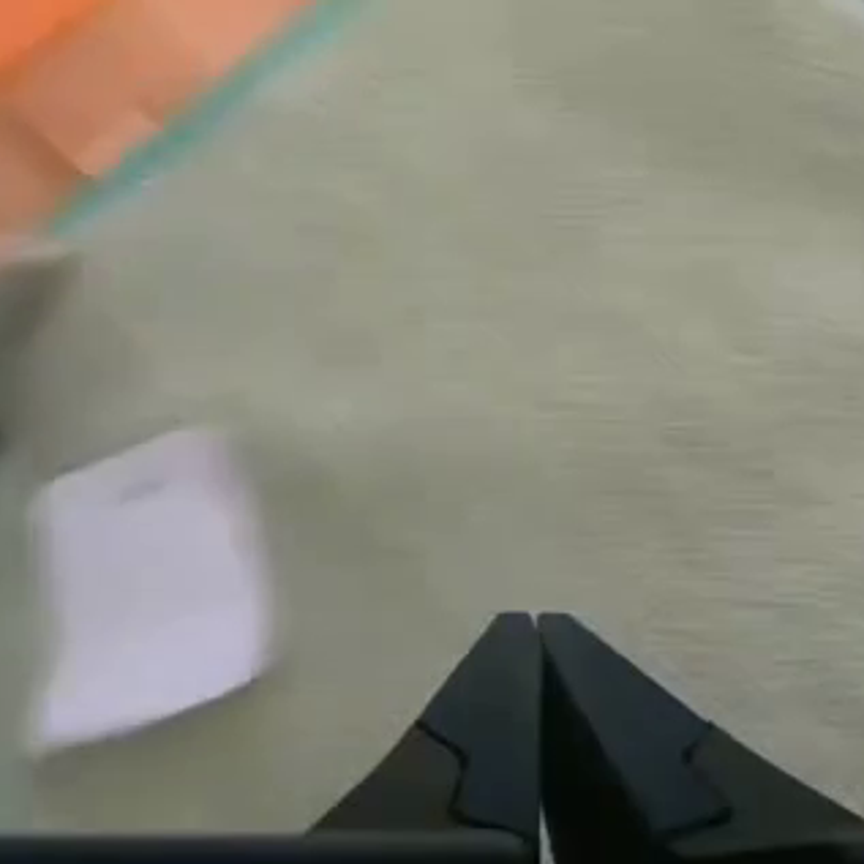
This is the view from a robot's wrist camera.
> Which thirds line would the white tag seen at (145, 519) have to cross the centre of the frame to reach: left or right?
Right.
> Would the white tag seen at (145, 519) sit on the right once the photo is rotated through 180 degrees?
Yes.
